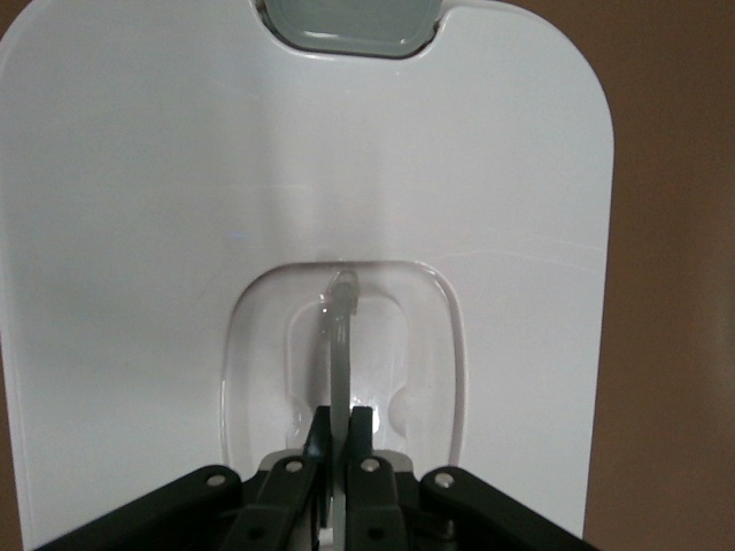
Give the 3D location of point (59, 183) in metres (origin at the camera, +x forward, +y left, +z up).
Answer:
(0.150, 0.106, 0.033)

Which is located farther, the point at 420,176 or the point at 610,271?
the point at 610,271

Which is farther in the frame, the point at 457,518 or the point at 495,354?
the point at 495,354

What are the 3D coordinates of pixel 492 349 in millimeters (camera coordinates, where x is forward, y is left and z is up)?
(193, -52, -30)

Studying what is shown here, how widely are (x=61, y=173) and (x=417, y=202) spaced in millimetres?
127

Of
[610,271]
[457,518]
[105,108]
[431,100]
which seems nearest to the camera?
[457,518]

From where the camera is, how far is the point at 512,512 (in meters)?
0.098

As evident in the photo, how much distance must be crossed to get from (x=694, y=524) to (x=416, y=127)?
0.502 m

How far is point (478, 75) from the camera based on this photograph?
17.4cm

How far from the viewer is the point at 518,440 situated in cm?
20.3

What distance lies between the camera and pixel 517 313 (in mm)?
194

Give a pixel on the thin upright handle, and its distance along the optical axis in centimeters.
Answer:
[341, 344], 15.9 centimeters

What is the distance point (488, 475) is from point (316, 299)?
0.116 meters

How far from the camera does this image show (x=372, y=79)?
0.166 m

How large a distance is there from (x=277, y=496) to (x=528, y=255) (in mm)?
140

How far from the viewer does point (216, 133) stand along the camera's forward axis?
15.8 cm

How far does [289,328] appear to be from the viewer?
17.8 cm

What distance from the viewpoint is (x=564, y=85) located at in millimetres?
182
